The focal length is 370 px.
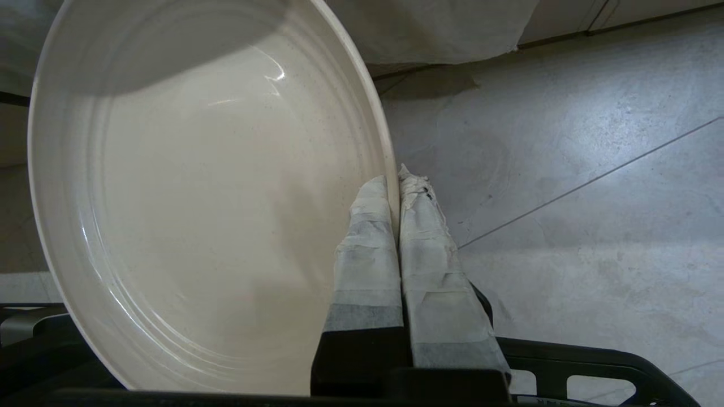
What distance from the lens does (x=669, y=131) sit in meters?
0.556

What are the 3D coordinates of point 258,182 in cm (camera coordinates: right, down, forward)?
(-5.1, -1.1, 17.5)

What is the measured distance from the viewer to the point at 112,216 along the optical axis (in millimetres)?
193

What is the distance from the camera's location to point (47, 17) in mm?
347

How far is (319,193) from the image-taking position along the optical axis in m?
0.164

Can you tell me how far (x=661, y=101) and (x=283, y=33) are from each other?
640 millimetres

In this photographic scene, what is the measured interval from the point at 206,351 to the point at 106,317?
0.053 meters

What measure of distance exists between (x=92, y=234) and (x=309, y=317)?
0.125 m

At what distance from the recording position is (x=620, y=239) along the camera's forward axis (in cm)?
58.9

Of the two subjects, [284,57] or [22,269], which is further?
[22,269]

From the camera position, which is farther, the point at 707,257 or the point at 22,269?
the point at 22,269

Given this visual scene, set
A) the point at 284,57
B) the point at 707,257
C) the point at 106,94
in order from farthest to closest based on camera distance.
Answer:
the point at 707,257, the point at 106,94, the point at 284,57

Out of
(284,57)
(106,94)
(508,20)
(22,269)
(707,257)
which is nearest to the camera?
(284,57)

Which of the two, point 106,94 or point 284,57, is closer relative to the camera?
point 284,57

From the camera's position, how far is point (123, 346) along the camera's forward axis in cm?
18.0

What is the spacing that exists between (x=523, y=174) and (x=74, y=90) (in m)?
0.618

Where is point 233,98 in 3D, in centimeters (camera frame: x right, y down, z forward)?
(-6.1, -5.0, 17.1)

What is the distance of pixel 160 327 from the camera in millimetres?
189

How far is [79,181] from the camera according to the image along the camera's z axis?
0.618ft

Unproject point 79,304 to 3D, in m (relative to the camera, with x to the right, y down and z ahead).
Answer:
(-0.141, 0.049, 0.179)

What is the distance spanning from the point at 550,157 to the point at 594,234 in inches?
5.72

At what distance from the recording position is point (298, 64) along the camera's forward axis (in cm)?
15.6

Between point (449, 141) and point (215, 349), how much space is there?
22.50 inches
